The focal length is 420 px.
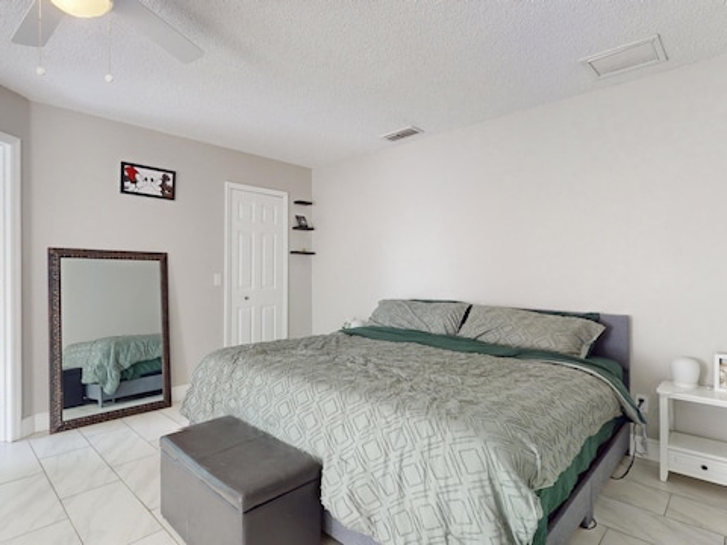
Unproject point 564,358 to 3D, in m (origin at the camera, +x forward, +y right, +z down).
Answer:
(2.63, 1.17, 0.51)

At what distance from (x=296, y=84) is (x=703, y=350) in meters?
3.02

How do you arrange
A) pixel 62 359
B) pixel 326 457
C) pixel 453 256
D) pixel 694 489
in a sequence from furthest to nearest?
pixel 453 256 > pixel 62 359 > pixel 694 489 > pixel 326 457

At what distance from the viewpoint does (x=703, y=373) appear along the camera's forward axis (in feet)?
9.01

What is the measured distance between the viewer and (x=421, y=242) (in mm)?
4082

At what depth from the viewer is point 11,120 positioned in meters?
2.71

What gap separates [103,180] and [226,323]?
5.63 feet

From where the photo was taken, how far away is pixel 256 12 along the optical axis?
2.01 meters

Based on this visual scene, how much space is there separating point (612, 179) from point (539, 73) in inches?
35.0

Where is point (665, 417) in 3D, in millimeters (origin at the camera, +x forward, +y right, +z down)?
(2620, 1716, 832)

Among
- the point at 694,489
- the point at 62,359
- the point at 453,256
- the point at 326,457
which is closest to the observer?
the point at 326,457

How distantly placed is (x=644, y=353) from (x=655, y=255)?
64cm

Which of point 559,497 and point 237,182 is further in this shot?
point 237,182

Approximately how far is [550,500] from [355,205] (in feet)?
11.3

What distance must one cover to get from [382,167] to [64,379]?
11.2 feet

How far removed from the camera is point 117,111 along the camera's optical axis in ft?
10.3

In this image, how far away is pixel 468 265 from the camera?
3759 mm

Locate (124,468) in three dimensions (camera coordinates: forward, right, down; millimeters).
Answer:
(2444, -1473, 1209)

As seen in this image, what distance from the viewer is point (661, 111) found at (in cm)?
288

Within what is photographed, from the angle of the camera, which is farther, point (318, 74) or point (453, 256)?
point (453, 256)

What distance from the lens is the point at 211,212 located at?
4.02 metres

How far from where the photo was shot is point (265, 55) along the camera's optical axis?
7.88 feet
